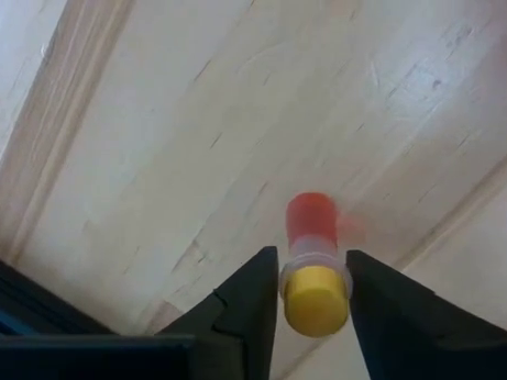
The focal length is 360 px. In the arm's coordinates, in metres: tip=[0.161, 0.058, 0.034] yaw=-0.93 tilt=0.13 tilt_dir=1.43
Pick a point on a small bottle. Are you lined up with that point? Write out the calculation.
Small bottle: at (311, 264)
Spot straight below the gripper: (313, 263)
Offset right in the image ≈ -0.001 m
Offset up in the image ≈ 0.009 m
Image right, in the arm's axes = (cos(yaw), sin(yaw)) = (cos(-0.93), sin(-0.93)) = (0.598, -0.802)
Image up, in the arm's axes = (-sin(yaw), cos(yaw)) = (0.802, 0.598)
Move = offset right × image right + offset up × image up = -0.001 × (0.598, -0.802) + 0.009 × (0.802, 0.598) = (0.007, 0.006) m
Goal = tip + move = (0.161, 0.058) + (0.007, 0.006) = (0.168, 0.064) m
Distance to move = √(0.007² + 0.006²) = 0.009 m
Lined up (within 0.02 m)? 0.009 < 0.02, so yes
